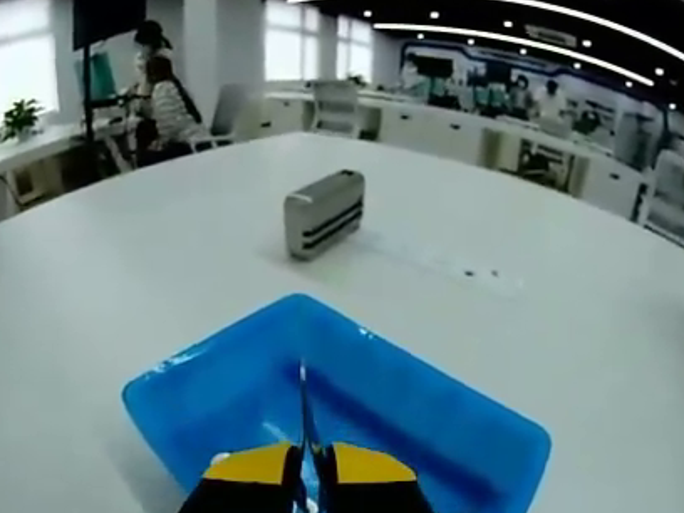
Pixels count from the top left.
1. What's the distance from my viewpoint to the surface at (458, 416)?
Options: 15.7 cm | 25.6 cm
15.7 cm
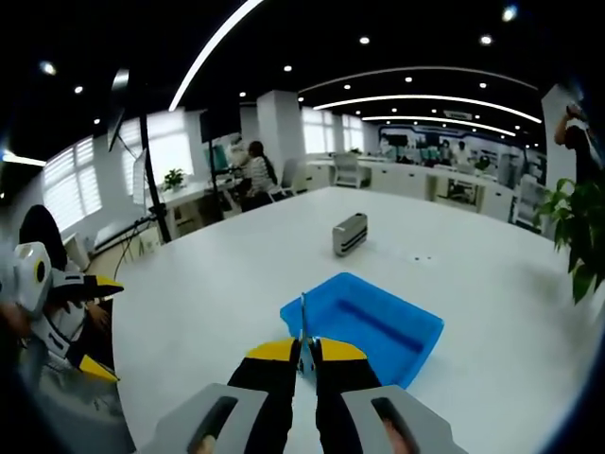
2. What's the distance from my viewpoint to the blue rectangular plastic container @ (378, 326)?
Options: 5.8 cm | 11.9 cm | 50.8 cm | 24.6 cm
24.6 cm
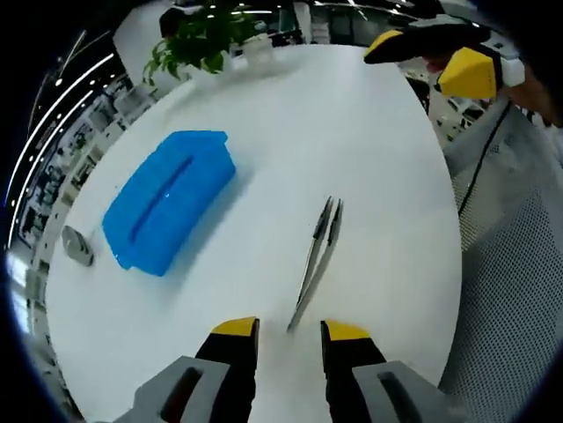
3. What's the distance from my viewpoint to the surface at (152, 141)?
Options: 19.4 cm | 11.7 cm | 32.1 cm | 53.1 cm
32.1 cm
